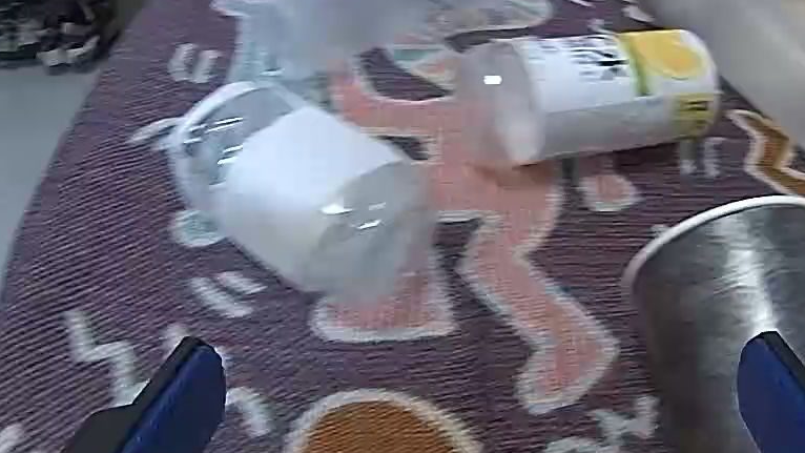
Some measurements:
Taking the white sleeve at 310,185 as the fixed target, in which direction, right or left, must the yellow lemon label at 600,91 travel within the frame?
left
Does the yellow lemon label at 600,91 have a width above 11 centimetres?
No
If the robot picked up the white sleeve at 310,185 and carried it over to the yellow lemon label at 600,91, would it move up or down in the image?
up
